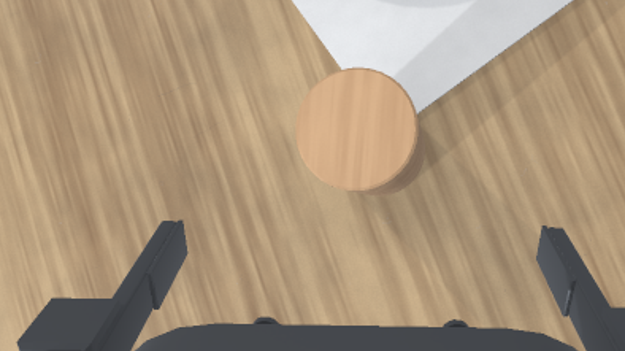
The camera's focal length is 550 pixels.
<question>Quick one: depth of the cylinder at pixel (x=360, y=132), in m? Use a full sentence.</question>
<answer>Seen from the camera, the cylinder at pixel (x=360, y=132) lies at a depth of 0.211 m.</answer>
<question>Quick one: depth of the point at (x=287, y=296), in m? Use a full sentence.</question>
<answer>Seen from the camera, the point at (x=287, y=296) lies at a depth of 0.297 m.</answer>
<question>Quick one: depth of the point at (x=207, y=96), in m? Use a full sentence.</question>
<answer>Seen from the camera, the point at (x=207, y=96) lies at a depth of 0.315 m.</answer>
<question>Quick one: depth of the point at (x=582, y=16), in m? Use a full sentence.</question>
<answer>Seen from the camera, the point at (x=582, y=16) lies at a depth of 0.269 m.</answer>
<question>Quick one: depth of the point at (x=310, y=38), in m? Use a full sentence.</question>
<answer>Seen from the camera, the point at (x=310, y=38) lies at a depth of 0.303 m.</answer>
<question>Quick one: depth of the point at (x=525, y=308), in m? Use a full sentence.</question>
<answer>Seen from the camera, the point at (x=525, y=308) lies at a depth of 0.267 m.</answer>
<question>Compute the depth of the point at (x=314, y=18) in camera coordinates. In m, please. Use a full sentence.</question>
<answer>The point at (x=314, y=18) is at a depth of 0.300 m.</answer>
